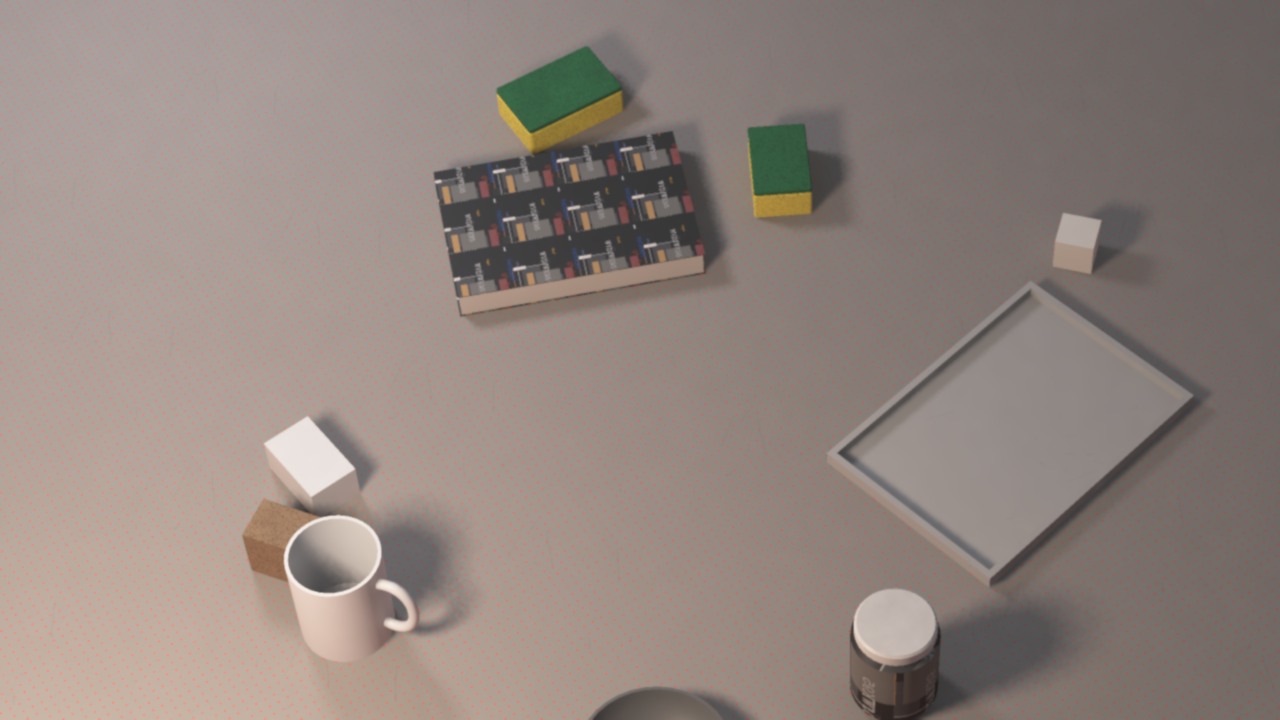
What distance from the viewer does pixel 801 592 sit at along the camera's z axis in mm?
2725

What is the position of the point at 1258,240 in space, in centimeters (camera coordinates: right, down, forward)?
(61.7, -11.9, 295.4)

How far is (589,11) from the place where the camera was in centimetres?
319.8

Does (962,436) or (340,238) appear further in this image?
(340,238)

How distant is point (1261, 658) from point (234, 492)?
970 millimetres

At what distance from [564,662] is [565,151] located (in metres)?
0.597

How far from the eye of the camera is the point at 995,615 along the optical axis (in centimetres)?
269.9

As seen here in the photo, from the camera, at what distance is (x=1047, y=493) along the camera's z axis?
277.5cm

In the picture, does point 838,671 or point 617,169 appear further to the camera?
point 617,169

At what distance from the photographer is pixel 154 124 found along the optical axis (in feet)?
10.261

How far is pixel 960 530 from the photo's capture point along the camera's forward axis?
2755 millimetres

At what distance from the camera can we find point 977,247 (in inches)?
116.82

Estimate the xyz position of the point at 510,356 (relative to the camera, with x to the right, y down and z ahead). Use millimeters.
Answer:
(-127, -3, 2912)

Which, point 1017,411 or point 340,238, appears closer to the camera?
point 1017,411

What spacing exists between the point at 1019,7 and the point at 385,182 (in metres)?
0.705

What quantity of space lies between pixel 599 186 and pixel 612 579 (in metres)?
0.459

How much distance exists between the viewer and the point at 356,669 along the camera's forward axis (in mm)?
2698
